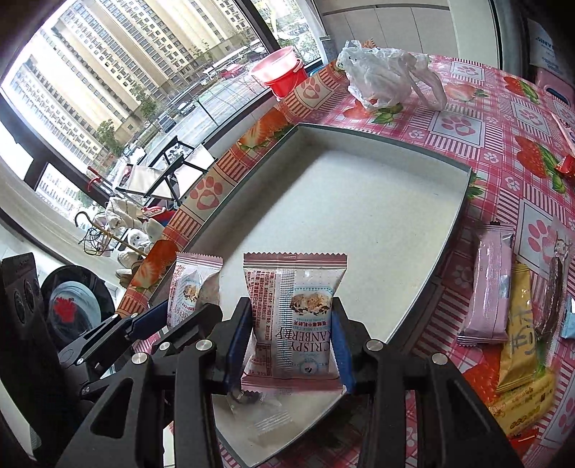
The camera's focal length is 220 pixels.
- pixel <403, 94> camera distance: 21.1 centimeters
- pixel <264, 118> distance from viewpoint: 27.0 centimeters
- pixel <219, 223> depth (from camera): 23.1 centimeters
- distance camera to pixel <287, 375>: 9.8 centimeters
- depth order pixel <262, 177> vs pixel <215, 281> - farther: pixel <262, 177>
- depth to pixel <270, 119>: 27.5 centimeters
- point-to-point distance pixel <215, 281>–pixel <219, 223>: 10.5 centimeters
